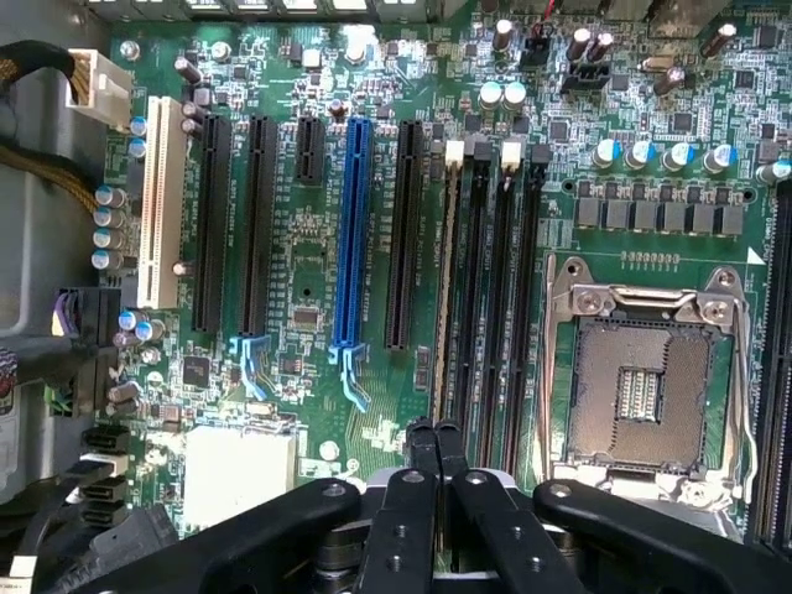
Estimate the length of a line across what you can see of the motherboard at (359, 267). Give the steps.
Actual size ≈ 27.0 cm
Edges: (96, 266), (768, 271)
Size in pixels = √((768 - 96)² + (271 - 266)²) = 672 px
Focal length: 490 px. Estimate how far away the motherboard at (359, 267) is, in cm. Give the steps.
Distance = focal length × actual size / size in pixels = 490 × 27.0 / 672 = 19.7 cm
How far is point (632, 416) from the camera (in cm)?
18.9
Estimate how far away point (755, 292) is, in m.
0.183
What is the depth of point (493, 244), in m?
0.192
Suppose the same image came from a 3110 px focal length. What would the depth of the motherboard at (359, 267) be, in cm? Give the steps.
Distance = focal length × actual size / size in pixels = 3110 × 27.0 / 672 = 125.0 cm
